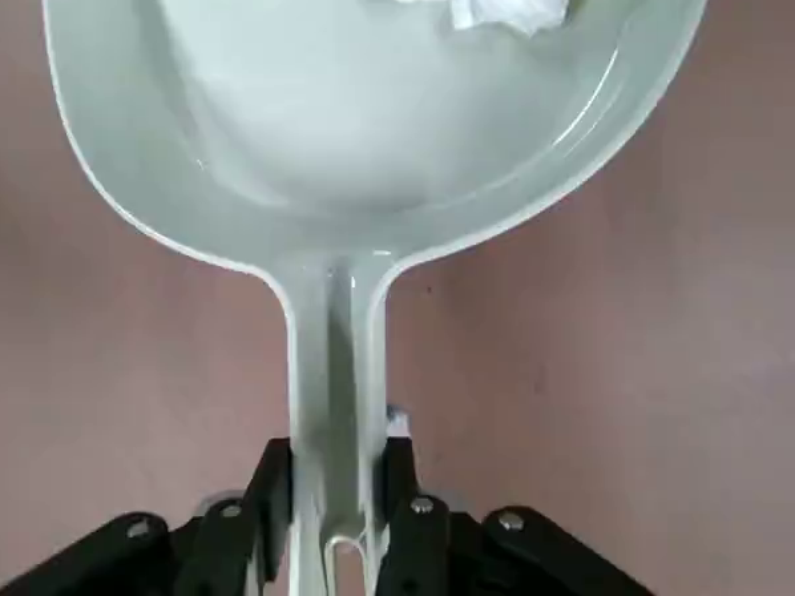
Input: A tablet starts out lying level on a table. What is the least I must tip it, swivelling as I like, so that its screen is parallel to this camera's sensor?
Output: ~7 deg.
